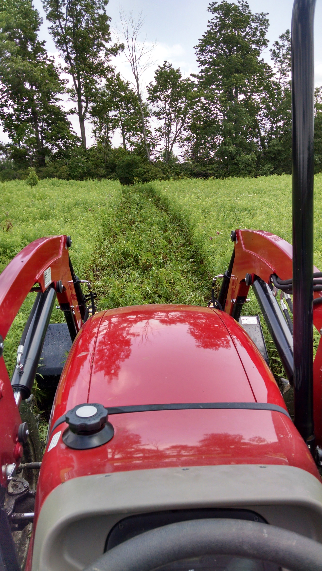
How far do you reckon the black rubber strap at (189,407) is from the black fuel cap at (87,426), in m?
0.234 m
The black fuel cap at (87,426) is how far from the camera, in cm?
87.9 cm
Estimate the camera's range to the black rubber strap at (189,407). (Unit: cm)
98.7 cm
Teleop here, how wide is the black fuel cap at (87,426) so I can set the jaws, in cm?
10.5 cm
